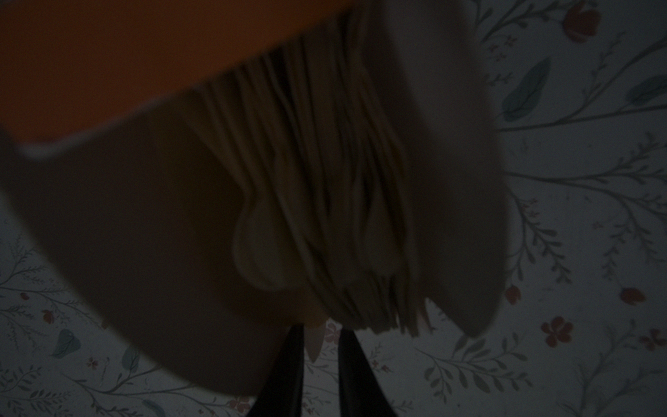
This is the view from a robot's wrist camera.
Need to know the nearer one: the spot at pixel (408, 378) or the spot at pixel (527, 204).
The spot at pixel (527, 204)
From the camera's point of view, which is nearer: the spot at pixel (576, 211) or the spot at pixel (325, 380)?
The spot at pixel (576, 211)
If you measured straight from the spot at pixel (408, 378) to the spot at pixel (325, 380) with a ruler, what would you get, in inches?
Approximately 2.1 inches
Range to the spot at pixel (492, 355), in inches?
Approximately 5.5 inches
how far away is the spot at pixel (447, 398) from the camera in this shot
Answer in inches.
Approximately 5.8 inches
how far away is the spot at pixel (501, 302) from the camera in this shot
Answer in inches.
Approximately 5.3 inches
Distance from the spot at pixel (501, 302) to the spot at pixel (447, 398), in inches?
Approximately 2.7 inches
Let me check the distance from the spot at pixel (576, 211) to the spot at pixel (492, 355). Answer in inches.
Approximately 3.5 inches
